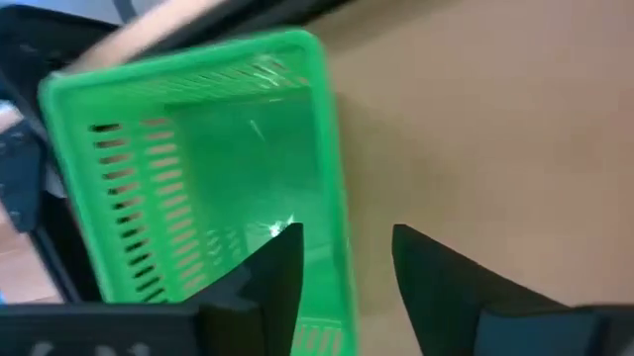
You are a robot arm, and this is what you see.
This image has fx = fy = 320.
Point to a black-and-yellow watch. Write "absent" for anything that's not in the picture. absent
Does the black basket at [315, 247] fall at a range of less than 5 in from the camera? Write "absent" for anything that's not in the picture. absent
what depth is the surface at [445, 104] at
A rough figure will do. 6 in
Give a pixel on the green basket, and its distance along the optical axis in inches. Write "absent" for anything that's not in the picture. [188, 169], 8 in
